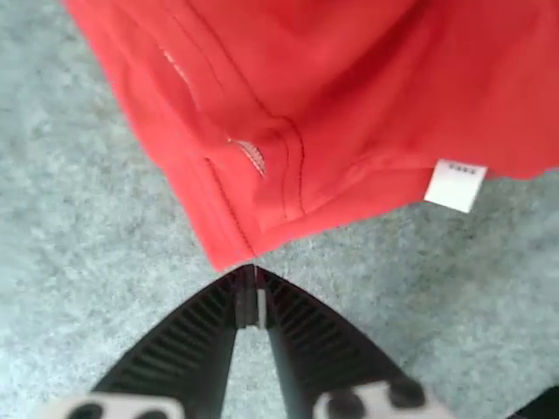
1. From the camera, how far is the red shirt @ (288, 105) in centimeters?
14.1cm
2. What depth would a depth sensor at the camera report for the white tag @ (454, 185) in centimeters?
15.1cm
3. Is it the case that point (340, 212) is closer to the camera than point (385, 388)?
No
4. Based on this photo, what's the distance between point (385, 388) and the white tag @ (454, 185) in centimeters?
9.9cm
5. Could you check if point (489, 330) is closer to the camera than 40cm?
Yes
